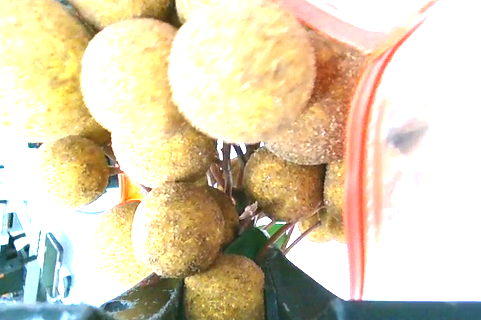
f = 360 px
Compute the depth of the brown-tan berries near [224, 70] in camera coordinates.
6.4cm.

